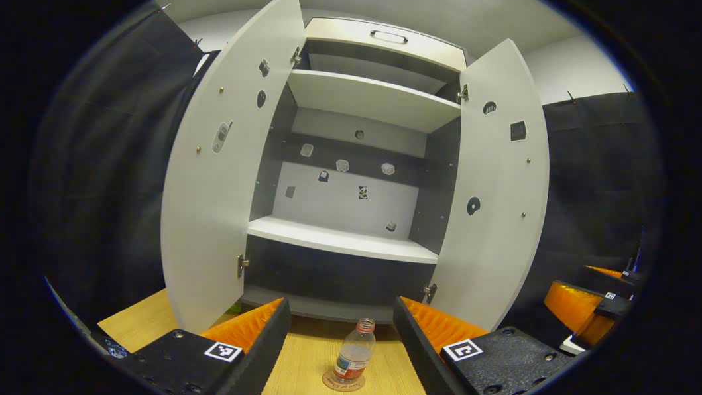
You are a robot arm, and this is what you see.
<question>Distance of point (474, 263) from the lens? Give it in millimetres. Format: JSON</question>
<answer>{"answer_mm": 334}</answer>
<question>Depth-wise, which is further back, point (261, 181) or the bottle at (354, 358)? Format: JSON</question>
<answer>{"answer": "point (261, 181)"}</answer>
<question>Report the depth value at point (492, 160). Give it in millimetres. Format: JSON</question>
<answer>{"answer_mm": 338}</answer>
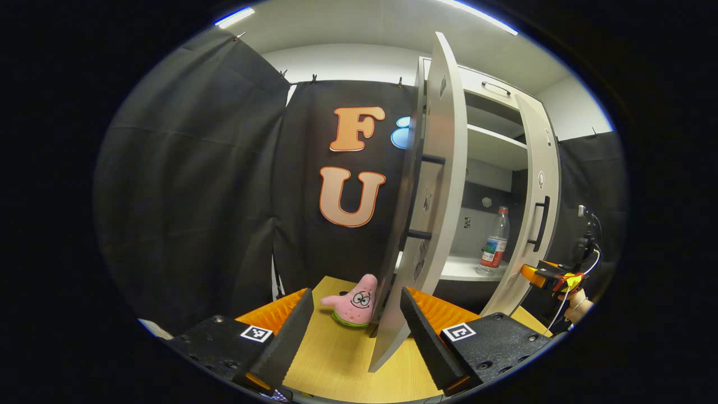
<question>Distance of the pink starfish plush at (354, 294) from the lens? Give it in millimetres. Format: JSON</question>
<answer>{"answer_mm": 498}</answer>
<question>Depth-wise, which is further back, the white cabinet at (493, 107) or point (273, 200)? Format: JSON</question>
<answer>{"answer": "point (273, 200)"}</answer>
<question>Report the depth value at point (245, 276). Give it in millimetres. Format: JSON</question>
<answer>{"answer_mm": 668}</answer>
